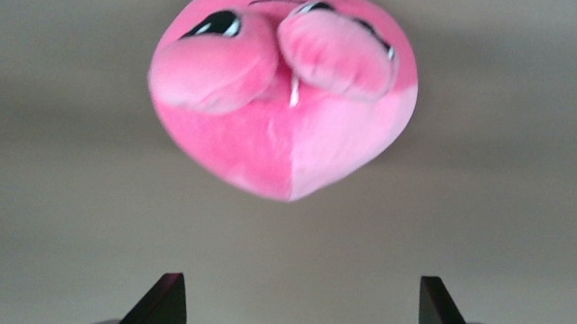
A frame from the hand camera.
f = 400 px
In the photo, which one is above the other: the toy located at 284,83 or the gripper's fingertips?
The toy located at 284,83
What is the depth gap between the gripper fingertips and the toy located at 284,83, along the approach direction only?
50 millimeters
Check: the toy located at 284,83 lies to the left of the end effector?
Yes
